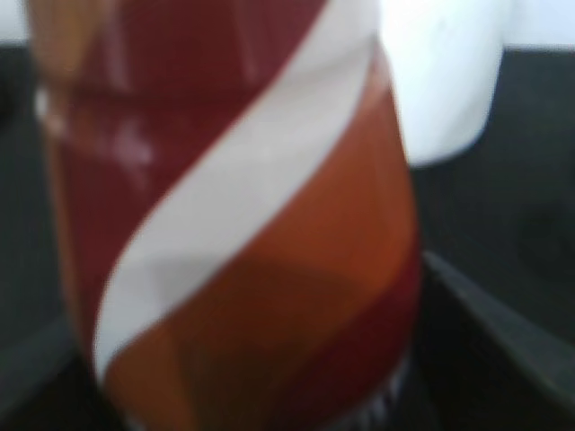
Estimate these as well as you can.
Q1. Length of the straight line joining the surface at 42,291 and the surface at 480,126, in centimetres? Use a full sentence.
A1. As the crow flies, the surface at 42,291 to the surface at 480,126 is 15.8 cm.

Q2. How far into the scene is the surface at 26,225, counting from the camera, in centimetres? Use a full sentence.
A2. The distance from the camera to the surface at 26,225 is 14.7 cm.

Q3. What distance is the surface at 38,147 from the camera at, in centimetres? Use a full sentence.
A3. The range from the camera to the surface at 38,147 is 18.4 cm.

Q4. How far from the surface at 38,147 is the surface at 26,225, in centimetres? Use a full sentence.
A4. The direct distance between the surface at 26,225 and the surface at 38,147 works out to 5.0 cm.

